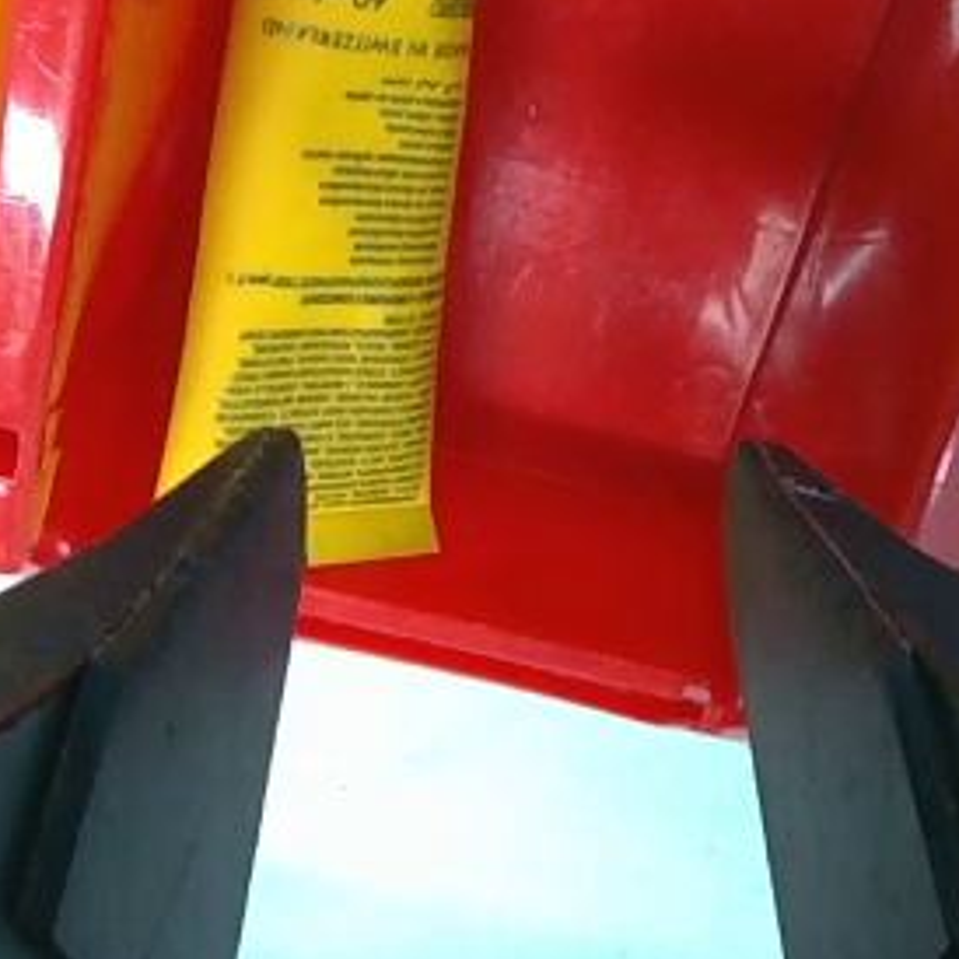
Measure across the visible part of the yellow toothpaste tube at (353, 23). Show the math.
Real size ~ 3.2 cm
Opposite edges: (235, 13), (472, 34)
Size in the image = sqrt((472 - 235)**2 + (34 - 13)**2) = 238 px
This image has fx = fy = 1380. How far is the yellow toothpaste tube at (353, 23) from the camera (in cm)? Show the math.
Depth = focal length * real size / size in the image = 1380 * 3.2 / 238 = 18.6 cm
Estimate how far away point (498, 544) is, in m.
0.228
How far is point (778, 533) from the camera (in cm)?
11.9
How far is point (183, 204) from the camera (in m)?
0.192
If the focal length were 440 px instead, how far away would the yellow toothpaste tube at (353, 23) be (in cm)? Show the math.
Depth = focal length * real size / size in the image = 440 * 3.2 / 238 = 5.9 cm
